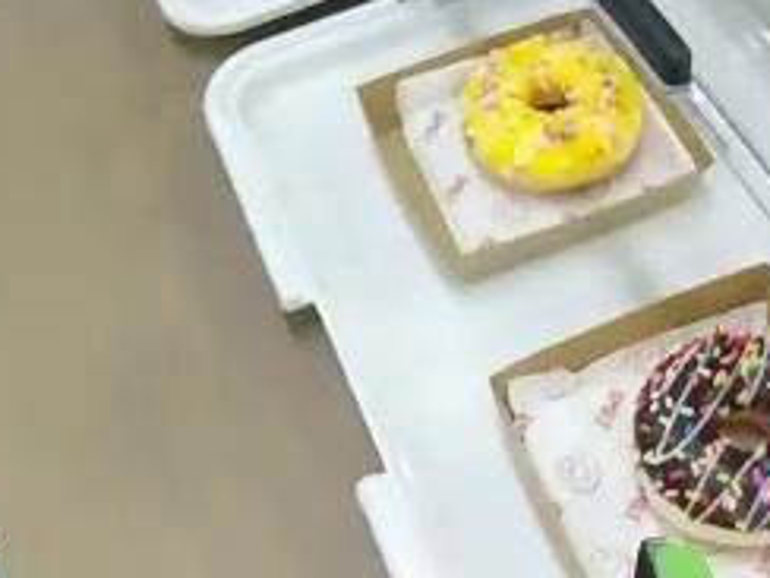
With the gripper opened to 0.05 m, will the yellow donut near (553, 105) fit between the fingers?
Nope
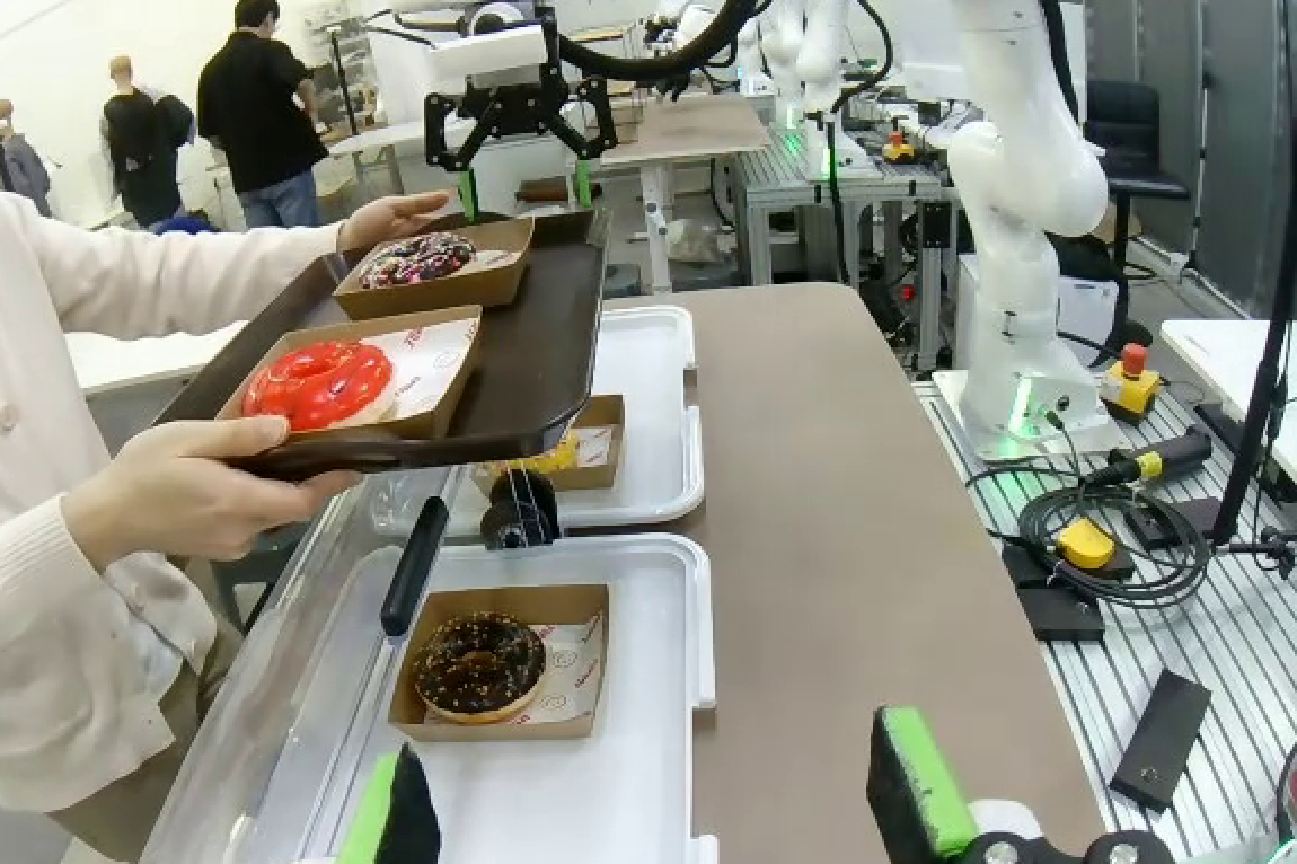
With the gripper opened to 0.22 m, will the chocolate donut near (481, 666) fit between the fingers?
Yep
